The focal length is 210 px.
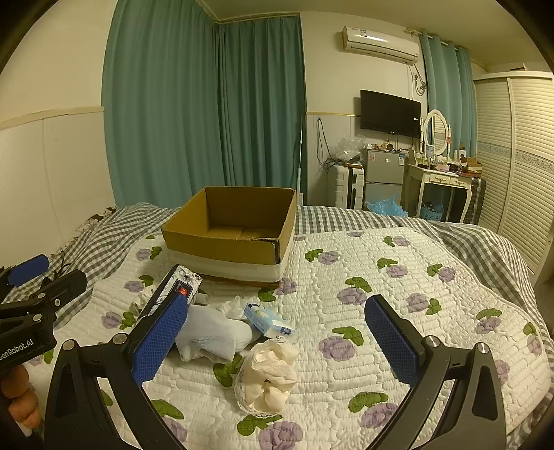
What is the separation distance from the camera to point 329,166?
2.077 m

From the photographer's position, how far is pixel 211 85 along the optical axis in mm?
1704

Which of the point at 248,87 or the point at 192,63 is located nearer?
the point at 192,63

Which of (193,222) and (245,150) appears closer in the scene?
(193,222)

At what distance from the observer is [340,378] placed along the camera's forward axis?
0.208m

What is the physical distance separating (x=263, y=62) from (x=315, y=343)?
2.497m

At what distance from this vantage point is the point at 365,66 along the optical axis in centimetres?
160.7

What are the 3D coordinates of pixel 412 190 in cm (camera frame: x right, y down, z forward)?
(144.1, -43.9, 189.2)

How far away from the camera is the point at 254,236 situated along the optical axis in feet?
1.617

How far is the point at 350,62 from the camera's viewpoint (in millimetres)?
1621

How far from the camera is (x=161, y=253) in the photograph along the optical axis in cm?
44.4

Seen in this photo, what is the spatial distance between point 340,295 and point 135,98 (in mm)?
1315

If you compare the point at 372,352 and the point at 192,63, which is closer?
the point at 372,352

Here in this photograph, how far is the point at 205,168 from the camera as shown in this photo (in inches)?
71.12

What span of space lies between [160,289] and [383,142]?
2356 millimetres

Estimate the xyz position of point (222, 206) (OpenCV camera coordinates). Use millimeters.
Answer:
(-129, -61, 503)

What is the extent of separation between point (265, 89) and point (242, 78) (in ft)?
0.978
